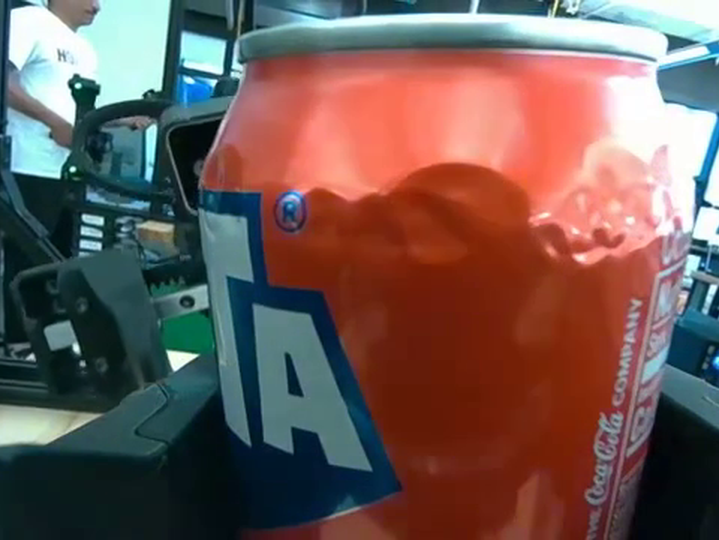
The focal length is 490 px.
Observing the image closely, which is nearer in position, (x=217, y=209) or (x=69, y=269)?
(x=217, y=209)

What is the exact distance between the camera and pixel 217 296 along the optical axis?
0.066 meters

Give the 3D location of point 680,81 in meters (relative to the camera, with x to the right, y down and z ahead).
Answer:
(2.890, -1.691, 4.193)

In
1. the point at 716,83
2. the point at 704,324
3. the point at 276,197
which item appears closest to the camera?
the point at 276,197

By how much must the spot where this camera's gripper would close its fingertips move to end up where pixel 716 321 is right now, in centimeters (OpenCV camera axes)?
(256.8, 35.6, 326.9)

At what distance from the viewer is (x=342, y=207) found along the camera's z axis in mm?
53

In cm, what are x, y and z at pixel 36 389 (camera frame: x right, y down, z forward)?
(-38.0, 14.0, 58.4)

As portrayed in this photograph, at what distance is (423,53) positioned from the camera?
0.055 meters

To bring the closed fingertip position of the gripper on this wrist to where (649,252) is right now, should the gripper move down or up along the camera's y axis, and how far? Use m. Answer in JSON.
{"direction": "up", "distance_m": 0.019}

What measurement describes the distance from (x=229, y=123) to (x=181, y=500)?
0.167ft

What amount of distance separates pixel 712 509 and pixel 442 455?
38 millimetres

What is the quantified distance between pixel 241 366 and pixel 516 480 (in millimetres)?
37

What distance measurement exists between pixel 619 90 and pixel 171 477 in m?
0.074

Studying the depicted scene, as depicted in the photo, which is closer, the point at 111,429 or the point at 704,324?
the point at 111,429

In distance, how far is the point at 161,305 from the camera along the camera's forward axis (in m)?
0.211

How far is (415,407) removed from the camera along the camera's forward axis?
57mm

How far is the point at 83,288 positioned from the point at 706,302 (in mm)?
4301

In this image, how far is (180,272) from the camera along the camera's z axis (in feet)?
0.710

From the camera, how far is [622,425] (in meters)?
0.060

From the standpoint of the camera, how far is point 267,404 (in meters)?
0.063

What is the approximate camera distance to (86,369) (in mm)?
196

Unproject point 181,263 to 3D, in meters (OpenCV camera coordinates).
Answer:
(-0.078, -0.003, 0.218)

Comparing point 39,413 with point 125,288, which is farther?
point 39,413

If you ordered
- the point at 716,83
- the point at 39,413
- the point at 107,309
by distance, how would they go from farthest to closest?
the point at 716,83 → the point at 39,413 → the point at 107,309

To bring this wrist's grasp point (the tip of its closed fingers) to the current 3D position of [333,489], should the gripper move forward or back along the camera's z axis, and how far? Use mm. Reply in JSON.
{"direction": "back", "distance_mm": 47}

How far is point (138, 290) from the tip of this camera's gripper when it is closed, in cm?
13.1

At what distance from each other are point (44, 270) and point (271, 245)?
181 mm
